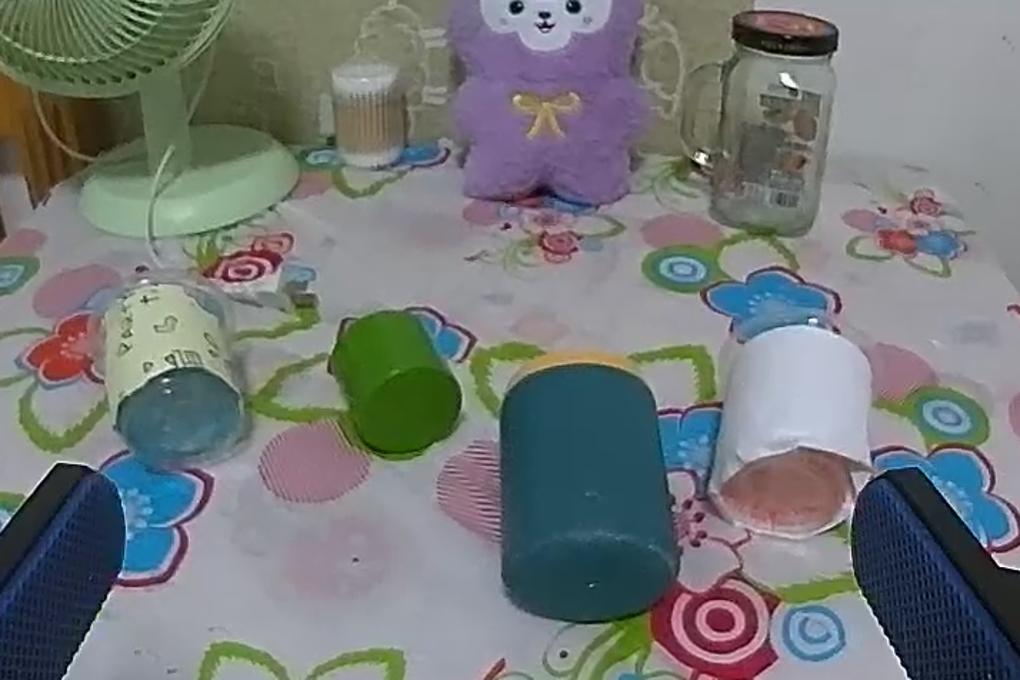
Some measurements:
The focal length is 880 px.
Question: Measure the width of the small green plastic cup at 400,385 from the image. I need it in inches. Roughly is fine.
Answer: 2 inches

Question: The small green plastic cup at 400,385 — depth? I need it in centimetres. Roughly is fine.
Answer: 38 centimetres

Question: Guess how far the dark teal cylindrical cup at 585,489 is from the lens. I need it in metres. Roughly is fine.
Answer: 0.30 metres

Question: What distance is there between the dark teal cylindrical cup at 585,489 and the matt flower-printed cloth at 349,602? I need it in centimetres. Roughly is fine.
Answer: 10 centimetres

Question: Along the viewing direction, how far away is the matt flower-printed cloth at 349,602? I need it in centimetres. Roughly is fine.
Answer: 32 centimetres

